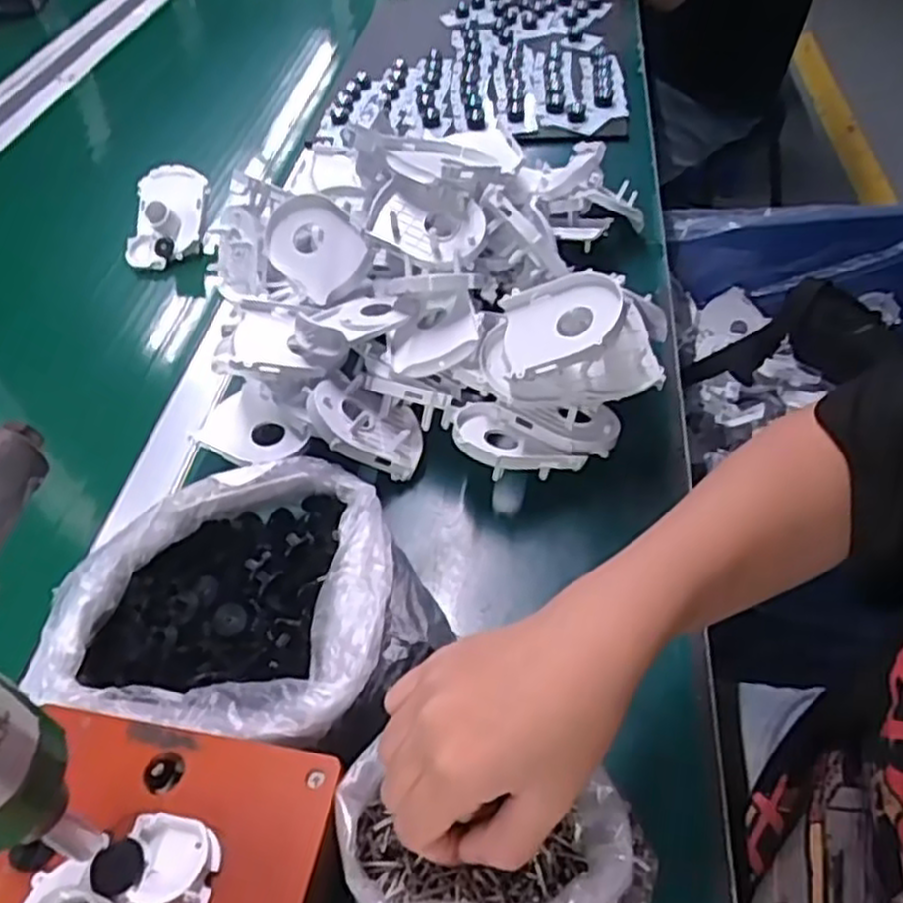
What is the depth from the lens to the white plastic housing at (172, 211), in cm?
72.5
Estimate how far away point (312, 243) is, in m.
0.564
